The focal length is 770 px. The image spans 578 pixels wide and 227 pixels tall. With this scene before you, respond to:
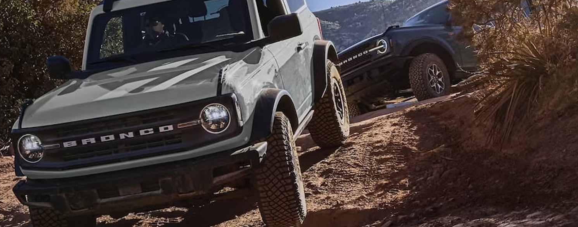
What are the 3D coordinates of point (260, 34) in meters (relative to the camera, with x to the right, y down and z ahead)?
(-0.23, -0.63, 6.16)

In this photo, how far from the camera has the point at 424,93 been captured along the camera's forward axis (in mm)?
10820

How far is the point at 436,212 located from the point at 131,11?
3.12 m

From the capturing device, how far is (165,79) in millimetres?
5275

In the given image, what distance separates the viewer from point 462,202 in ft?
17.1

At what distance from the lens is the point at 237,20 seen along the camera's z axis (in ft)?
20.6

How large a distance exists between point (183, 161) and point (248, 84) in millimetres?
717

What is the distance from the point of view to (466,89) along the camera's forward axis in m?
9.11

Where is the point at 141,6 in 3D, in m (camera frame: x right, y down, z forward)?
(-1.24, -0.90, 6.53)

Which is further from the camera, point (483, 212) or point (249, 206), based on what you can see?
point (249, 206)

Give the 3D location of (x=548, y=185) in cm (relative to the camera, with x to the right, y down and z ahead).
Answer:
(165, 46, 489)

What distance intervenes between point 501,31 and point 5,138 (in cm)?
1076

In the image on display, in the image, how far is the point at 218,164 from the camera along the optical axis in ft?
15.8

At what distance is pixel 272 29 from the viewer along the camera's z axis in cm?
586

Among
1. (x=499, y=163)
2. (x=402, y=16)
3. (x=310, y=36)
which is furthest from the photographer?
(x=402, y=16)

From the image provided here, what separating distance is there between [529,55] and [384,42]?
4.31 m

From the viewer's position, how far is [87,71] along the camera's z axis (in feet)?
20.2

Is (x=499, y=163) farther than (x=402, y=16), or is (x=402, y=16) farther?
(x=402, y=16)

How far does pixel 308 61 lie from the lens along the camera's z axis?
287 inches

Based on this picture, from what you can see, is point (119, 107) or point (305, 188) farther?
point (305, 188)

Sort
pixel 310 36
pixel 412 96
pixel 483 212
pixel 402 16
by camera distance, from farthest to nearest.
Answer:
pixel 402 16, pixel 412 96, pixel 310 36, pixel 483 212

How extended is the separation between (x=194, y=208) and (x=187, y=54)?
1.56m

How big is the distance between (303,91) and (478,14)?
2.05 metres
